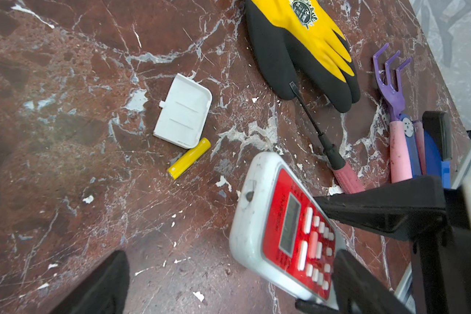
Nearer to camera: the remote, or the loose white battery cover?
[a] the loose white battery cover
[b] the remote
b
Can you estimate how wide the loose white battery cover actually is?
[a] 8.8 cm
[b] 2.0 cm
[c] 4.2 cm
c
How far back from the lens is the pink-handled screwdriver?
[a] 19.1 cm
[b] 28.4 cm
b
